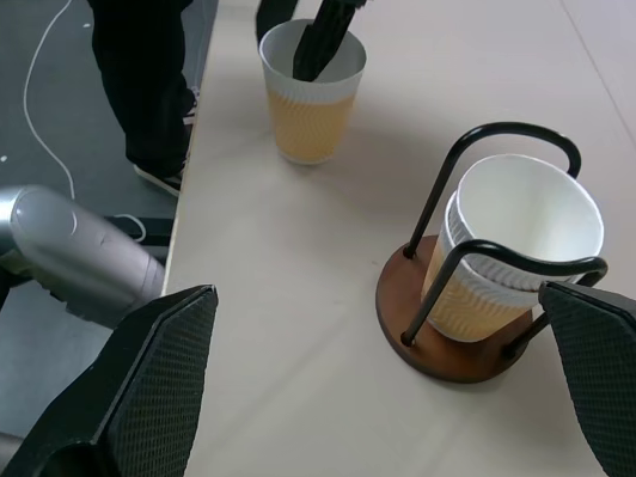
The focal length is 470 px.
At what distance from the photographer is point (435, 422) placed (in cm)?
27.9

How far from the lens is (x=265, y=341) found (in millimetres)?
298

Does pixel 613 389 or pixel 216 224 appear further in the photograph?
pixel 216 224

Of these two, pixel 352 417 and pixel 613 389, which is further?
pixel 352 417

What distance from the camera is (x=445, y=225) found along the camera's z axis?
23.6 cm

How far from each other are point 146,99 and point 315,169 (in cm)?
71.4

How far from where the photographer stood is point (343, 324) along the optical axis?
0.310 m

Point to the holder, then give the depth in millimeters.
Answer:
(477, 355), 279 millimeters

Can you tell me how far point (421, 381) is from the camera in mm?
290

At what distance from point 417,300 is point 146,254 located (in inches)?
13.54

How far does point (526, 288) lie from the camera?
213mm

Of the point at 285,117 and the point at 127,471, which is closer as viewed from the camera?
the point at 127,471

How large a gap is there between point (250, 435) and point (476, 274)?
15.5cm

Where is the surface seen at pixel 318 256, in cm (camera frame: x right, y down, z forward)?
(0.1, 1.3, 33.7)

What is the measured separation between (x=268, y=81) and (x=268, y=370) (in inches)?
7.51

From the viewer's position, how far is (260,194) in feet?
1.187

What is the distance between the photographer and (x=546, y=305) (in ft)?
0.335

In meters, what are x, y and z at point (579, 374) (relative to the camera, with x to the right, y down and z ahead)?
(0.049, 0.026, 0.087)
